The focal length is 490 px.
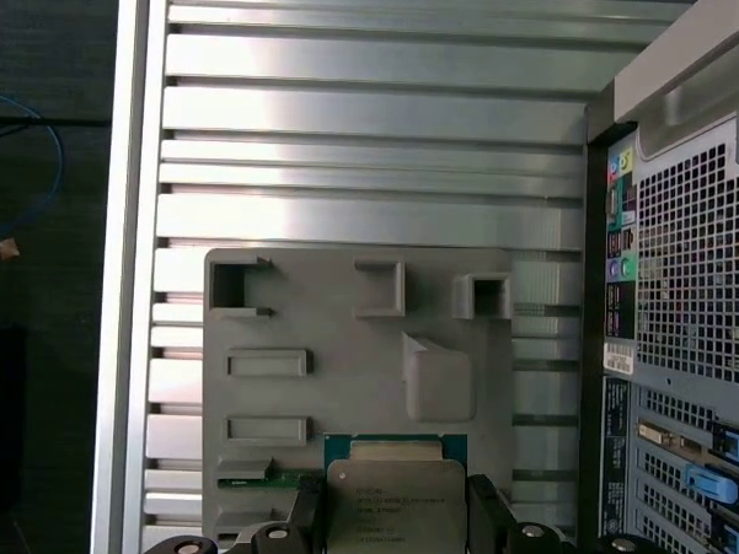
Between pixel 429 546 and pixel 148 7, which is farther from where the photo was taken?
pixel 148 7

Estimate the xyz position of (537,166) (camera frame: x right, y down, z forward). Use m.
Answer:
(0.123, -0.081, 0.354)

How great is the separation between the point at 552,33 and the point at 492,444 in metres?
0.303

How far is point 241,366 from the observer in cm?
33.2

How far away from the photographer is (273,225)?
0.353 meters

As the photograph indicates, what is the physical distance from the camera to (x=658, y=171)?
10.78 inches

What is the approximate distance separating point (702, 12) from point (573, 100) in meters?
0.136

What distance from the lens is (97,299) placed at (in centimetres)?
119.1

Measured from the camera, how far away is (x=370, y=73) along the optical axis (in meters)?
0.358

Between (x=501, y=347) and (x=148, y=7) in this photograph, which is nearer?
(x=501, y=347)

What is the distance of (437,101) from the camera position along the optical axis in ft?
1.170

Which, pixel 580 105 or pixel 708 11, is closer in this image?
pixel 708 11

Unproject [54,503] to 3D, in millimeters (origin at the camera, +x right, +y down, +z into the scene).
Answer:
(-761, 547, 1164)

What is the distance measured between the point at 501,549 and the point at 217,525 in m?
0.265

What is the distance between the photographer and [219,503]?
336 millimetres

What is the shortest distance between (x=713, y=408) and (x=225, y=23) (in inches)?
15.42

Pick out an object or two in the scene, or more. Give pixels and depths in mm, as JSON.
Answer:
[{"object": "grey tray", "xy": [293, 405], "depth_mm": 339}, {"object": "cpu", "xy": [396, 498], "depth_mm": 140}]

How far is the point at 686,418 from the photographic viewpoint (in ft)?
0.886
